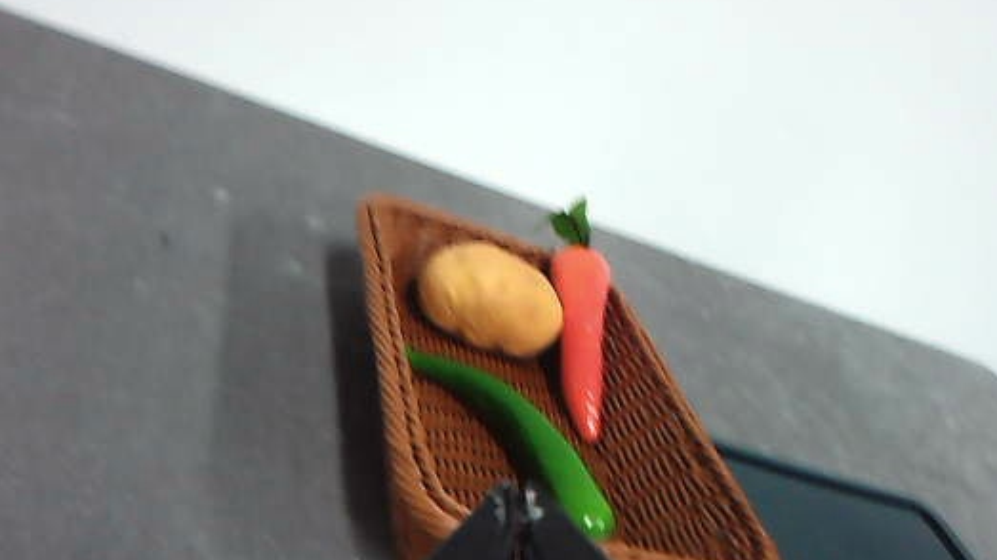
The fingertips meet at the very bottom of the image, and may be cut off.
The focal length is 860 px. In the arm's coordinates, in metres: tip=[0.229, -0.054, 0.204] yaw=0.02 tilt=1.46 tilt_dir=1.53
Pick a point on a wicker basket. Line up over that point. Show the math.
Wicker basket: at (694, 509)
Spot straight below the gripper: below the image
Error right in the image ~ 0.171 m
Error up in the image ~ 0.258 m
Image right, in the arm's axes = (cos(yaw), sin(yaw)) = (cos(0.02), sin(0.02)) = (1.000, 0.020)
Image up, in the arm's axes = (-sin(yaw), cos(yaw)) = (-0.020, 1.000)
Move = error right * image right + error up * image up = 0.171 * (1.000, 0.020) + 0.258 * (-0.020, 1.000) = (0.166, 0.261) m
Target = tip + move = (0.229, -0.054) + (0.166, 0.261) = (0.395, 0.207) m
Length of the move = sqrt(0.166**2 + 0.261**2) = 0.309 m
Lined up before the move (within 0.02 m)? 0.309 >= 0.02, so no
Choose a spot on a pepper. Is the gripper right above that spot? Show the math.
Pepper: at (513, 423)
Spot straight below the gripper: below the image
Error right in the image ~ 0.071 m
Error up in the image ~ 0.280 m
Image right, in the arm's axes = (cos(yaw), sin(yaw)) = (cos(0.02), sin(0.02)) = (1.000, 0.020)
Image up, in the arm's axes = (-sin(yaw), cos(yaw)) = (-0.020, 1.000)
Move = error right * image right + error up * image up = 0.071 * (1.000, 0.020) + 0.280 * (-0.020, 1.000) = (0.065, 0.281) m
Target = tip + move = (0.229, -0.054) + (0.065, 0.281) = (0.294, 0.227) m
Length of the move = sqrt(0.065**2 + 0.281**2) = 0.288 m
Lined up (within 0.02 m)? 0.288 >= 0.02, so no
